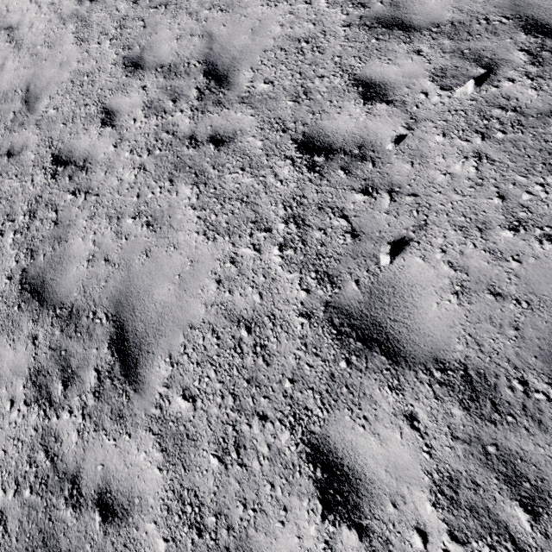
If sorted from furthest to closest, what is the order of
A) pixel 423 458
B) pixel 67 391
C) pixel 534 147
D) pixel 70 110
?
1. pixel 70 110
2. pixel 67 391
3. pixel 534 147
4. pixel 423 458

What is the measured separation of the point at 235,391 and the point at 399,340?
4.95ft

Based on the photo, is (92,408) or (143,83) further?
(143,83)

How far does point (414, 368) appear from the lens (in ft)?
7.29

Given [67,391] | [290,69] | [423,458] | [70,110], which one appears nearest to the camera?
[423,458]

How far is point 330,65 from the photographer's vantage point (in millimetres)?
3697

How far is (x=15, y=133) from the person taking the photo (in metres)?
5.13

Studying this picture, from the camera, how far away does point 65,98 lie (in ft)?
16.7

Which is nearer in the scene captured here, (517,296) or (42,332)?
(517,296)

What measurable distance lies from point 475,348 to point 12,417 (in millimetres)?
4617

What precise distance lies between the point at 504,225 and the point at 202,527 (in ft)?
11.8

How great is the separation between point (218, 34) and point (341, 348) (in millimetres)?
5290

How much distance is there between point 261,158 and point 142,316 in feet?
7.66

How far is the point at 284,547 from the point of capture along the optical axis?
6.68 feet

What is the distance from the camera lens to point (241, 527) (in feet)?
7.04

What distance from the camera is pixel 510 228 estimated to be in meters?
2.43

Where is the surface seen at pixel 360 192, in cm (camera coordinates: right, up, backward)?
(89, 88, -291)

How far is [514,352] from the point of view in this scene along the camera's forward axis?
6.88 ft

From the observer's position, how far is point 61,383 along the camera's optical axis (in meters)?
3.00

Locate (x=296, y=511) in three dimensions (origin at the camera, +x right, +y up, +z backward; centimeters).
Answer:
(15, -179, -209)

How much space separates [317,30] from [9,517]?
6.76 m

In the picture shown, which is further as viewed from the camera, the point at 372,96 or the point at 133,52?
the point at 133,52

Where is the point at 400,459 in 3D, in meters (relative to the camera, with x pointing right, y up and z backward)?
(0.92, -1.36, -2.04)
